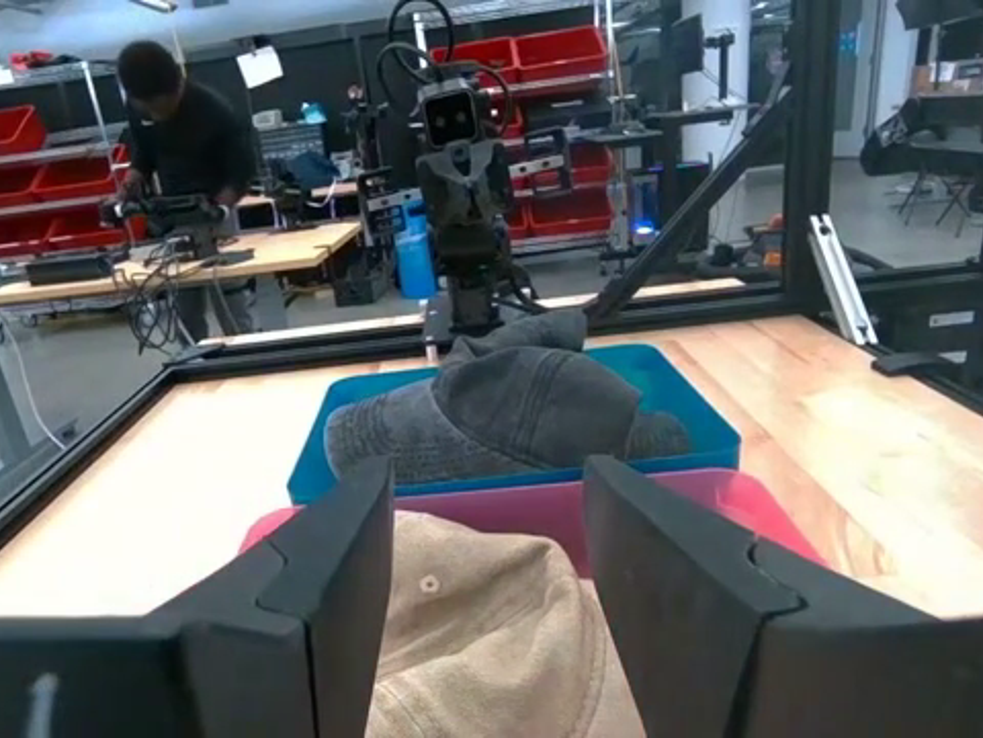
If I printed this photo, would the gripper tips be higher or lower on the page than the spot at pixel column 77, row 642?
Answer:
Higher
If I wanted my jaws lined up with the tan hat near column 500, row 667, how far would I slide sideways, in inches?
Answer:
Right: 0.6 inches
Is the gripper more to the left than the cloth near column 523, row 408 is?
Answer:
Yep
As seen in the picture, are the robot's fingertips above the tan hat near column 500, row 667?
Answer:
Yep
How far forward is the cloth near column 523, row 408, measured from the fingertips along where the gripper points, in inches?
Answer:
Roughly 10.2 inches
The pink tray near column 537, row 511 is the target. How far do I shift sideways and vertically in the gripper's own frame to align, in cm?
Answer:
Right: 4.5 centimeters, down: 13.1 centimeters
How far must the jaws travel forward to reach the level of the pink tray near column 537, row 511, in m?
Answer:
Roughly 0.209 meters
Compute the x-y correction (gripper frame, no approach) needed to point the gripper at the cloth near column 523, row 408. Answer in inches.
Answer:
Right: 1.7 inches, down: 3.7 inches
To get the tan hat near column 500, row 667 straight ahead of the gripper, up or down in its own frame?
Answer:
Down
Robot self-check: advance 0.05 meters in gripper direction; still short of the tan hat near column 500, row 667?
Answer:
Yep
